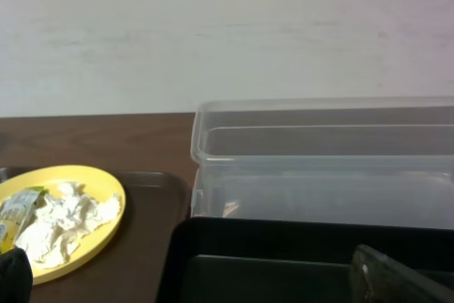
the round yellow-green plate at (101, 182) left-right relation to gripper: left
end-effector offset to the brown serving tray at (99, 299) (millimeters; count left and up and forward as positive): 74, -155, 130
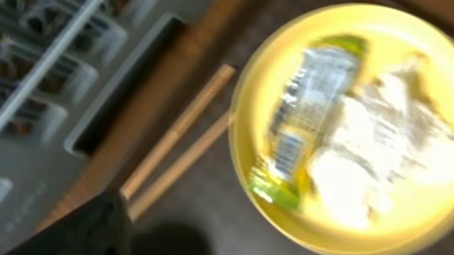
the round yellow-green plate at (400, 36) left-right relation to gripper: right
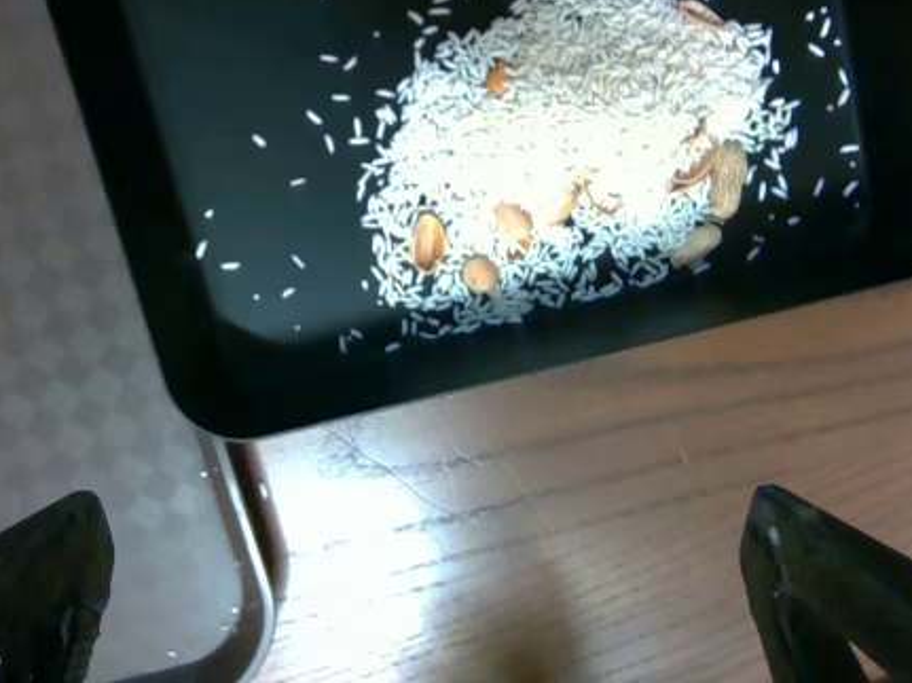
the black tray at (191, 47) left-right relation to gripper: left
